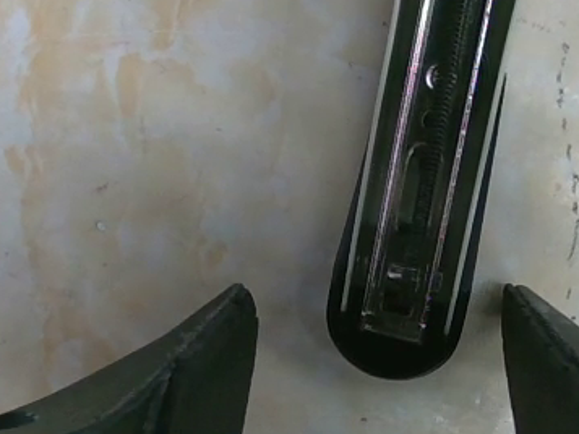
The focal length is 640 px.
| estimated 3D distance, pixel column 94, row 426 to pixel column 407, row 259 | 3.2 in |
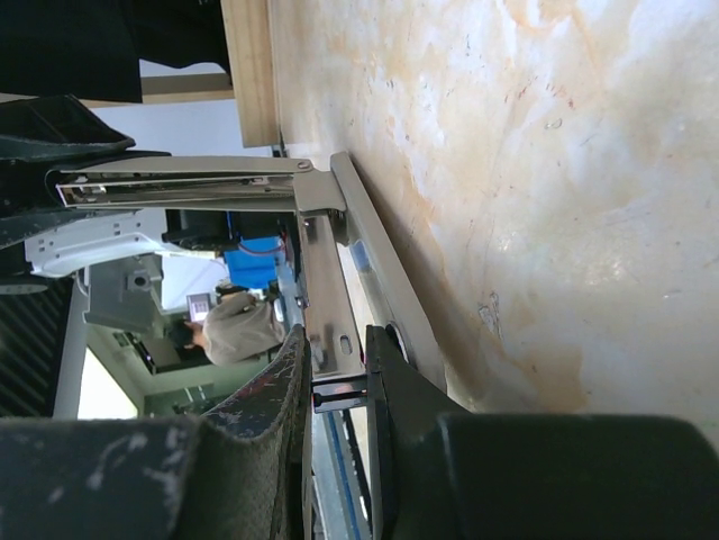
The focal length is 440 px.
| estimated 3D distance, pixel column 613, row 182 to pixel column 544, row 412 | 2.0 in |
